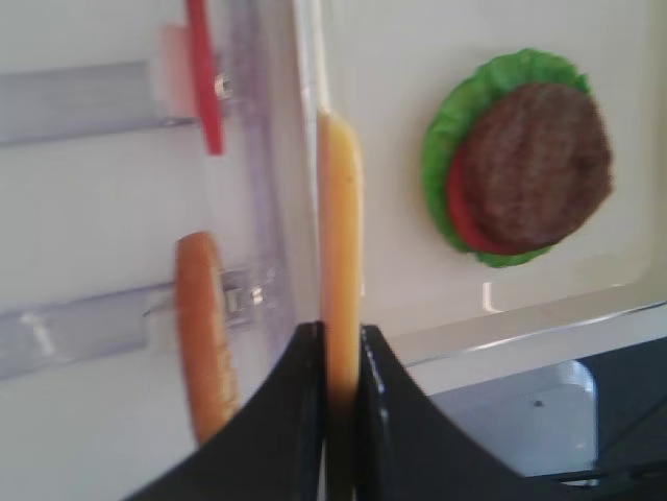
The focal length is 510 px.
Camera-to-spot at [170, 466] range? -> 29.7 centimeters
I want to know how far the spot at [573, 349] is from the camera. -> 36.1 centimeters
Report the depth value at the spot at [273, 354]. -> 30.6 centimeters
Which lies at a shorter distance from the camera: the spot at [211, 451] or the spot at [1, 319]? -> the spot at [211, 451]
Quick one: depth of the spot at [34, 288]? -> 27.0 centimeters
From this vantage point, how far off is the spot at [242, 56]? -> 27.9 centimeters
